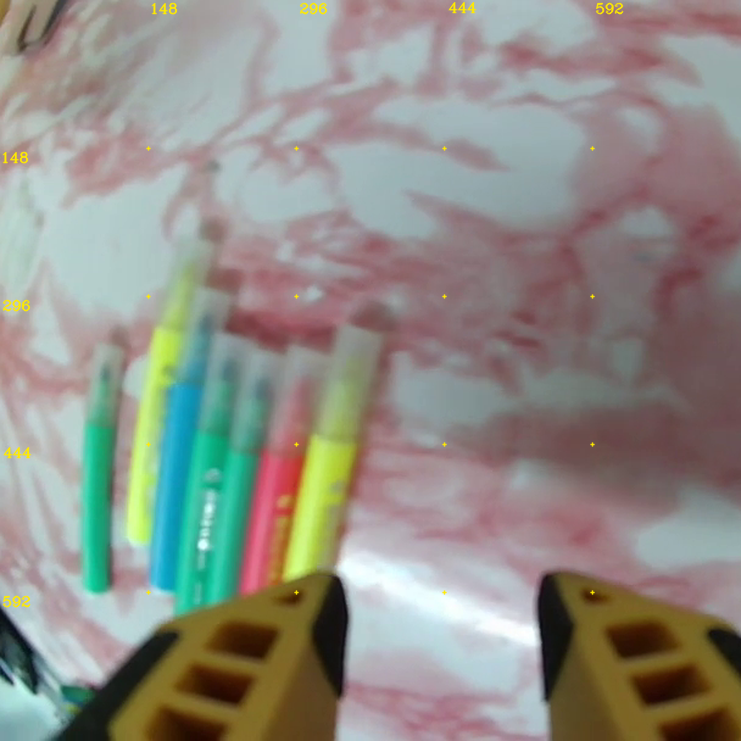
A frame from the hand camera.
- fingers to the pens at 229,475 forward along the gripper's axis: 0.066 metres
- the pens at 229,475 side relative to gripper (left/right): Left
